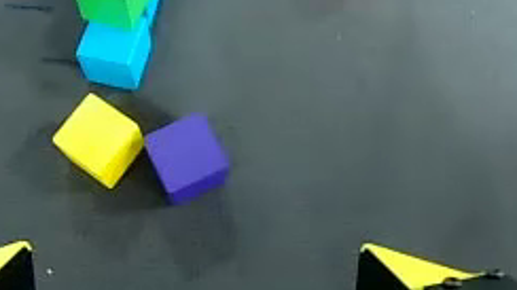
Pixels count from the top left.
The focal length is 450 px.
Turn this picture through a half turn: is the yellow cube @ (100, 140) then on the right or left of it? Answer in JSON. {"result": "right"}
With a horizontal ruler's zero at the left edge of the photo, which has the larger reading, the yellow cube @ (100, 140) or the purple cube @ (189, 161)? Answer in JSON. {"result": "the purple cube"}
